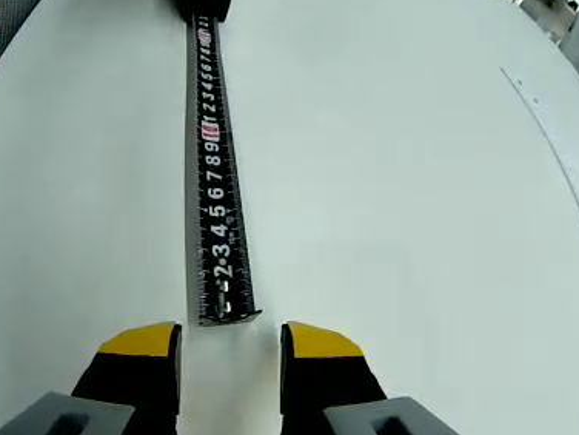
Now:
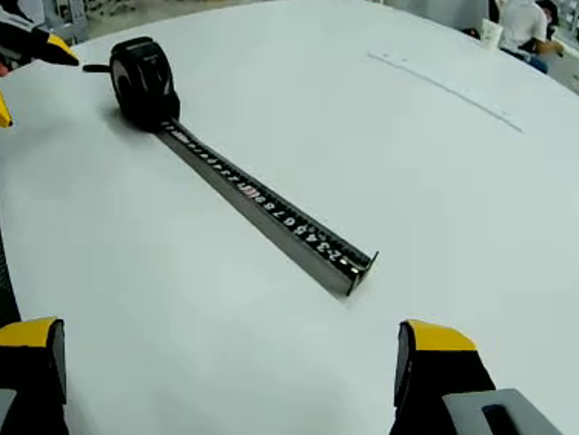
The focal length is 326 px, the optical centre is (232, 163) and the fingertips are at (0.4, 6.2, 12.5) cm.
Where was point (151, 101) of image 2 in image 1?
out of view
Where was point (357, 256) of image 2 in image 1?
[243, 296]
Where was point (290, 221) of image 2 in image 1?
[217, 193]
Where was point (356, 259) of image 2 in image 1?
[240, 298]
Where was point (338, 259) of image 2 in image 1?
[221, 279]
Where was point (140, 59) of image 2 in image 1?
out of view
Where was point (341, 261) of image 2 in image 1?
[224, 286]
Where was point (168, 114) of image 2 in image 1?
[213, 12]
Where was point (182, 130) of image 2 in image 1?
[213, 32]
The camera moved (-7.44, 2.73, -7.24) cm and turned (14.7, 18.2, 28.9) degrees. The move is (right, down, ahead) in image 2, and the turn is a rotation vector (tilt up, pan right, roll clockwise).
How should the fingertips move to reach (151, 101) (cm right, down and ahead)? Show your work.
Match in image 1: out of view, so can't triangulate
Estimated depth ≈ 30.3 cm
Right of the camera ≈ -7.7 cm
Down from the camera ≈ -6.0 cm
From the fingertips = (right, down, depth) - fingertips = (-7.7, -6.0, 30.3) - (0.4, 6.2, 12.5) = (-8.1, -12.2, 17.8) cm
Between the fingers? no
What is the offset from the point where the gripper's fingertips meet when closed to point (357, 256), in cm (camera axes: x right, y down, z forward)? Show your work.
Match in image 1: (243, 296)
Lens distortion: noticeable, but triangulation still works here
Corrected for the turn = (243, 296) rotated by (-14.7, -18.2, -28.9) degrees = (233, 407)
Shift in y = 407 - 256 = 151 px
Pixels from centre = 407 - 163 = 244 px
Depth = (focal length × move down - pixels from centre × move ahead) / shift = (326 × 2.73 - 244 × (-7.24)) / 151 = (889.98 - (-1766.56)) / 151 = 2656.54 / 151 = 17.6 cm
Right of the camera ≈ 7.3 cm
Down from the camera ≈ 5.4 cm
From the fingertips = (right, down, depth) - fingertips = (7.3, 5.4, 17.6) - (0.4, 6.2, 12.5) = (6.9, -0.8, 5.1) cm
Between the fingers? no
